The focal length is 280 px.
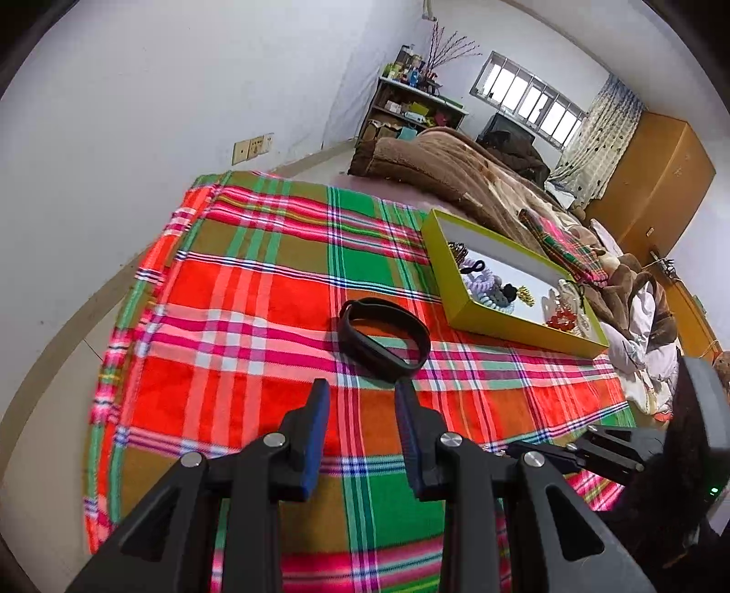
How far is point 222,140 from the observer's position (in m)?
0.733

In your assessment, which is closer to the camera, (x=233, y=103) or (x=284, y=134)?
(x=233, y=103)

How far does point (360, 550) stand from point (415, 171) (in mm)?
490

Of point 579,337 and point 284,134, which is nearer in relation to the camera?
point 579,337

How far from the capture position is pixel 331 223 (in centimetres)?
26.6

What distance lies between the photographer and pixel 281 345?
0.163 metres

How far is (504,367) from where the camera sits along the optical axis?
8.58 inches

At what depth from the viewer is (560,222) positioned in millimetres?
1235

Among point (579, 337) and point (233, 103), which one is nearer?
point (579, 337)

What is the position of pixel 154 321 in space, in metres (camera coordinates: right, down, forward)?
(-0.126, 0.004, 0.138)

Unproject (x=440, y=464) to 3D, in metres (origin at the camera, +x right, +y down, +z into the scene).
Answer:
(0.024, 0.045, 0.073)

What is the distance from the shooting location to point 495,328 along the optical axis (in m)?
0.225

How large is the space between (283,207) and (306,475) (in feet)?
0.811

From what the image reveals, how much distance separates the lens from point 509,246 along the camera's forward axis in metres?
0.336

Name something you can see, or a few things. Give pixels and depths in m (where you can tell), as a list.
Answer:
- black wristband (383,339)
- yellow-green box (511,325): 0.222 m
- plaid cloth (256,320): 0.167 m

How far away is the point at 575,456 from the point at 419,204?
1.334ft

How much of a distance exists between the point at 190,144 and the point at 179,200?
188mm

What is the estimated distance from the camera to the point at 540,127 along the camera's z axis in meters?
1.752
